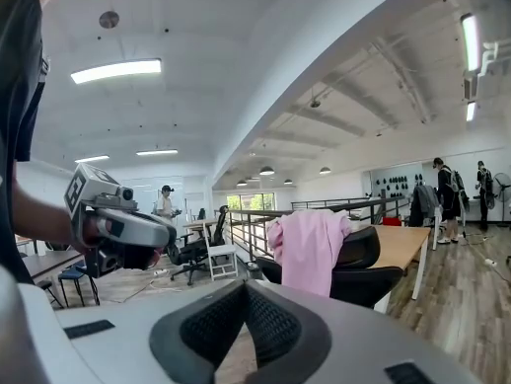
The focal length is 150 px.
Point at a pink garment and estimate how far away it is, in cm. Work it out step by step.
Position in the image: (306, 240)
Edges: (267, 235), (337, 255)
Apparent span = sqrt((337 - 267)^2 + (255 - 235)^2) = 73 px
Real span: about 15.2 cm
Distance = focal length * real span / apparent span = 150 * 15.2 / 73 = 31.2 cm
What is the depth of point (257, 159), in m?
6.132
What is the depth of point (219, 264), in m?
2.809
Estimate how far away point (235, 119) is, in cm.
268.1
